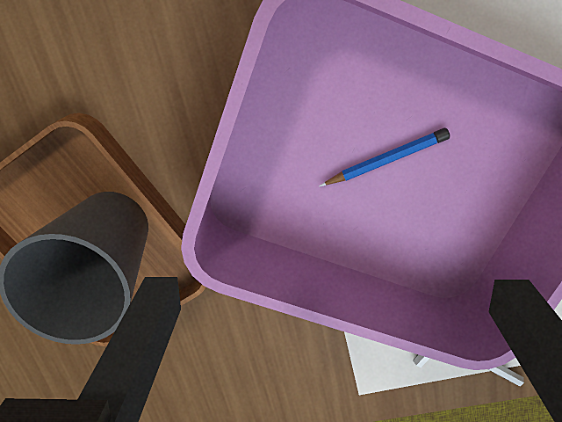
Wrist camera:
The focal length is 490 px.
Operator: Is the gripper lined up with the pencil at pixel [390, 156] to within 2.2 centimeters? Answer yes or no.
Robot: No
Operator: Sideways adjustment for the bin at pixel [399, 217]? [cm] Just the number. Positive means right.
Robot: 6.0
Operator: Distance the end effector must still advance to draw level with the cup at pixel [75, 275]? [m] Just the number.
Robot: 0.148
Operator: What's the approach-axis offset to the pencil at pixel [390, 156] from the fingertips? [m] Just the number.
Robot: 0.183
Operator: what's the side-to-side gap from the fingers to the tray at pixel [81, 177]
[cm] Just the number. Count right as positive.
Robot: -15.4
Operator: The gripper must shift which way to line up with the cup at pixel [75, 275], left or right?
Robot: left
